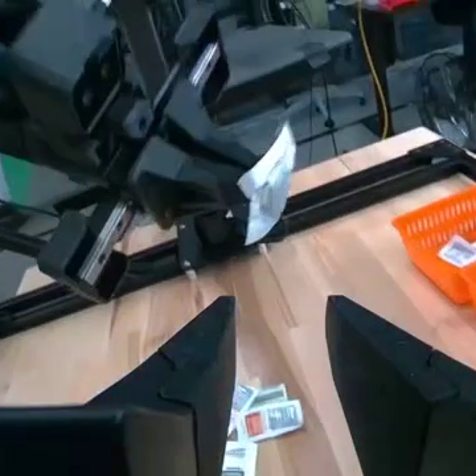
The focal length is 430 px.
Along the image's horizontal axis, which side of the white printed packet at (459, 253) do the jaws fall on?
Left

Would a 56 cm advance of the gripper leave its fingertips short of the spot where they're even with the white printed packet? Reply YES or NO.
NO

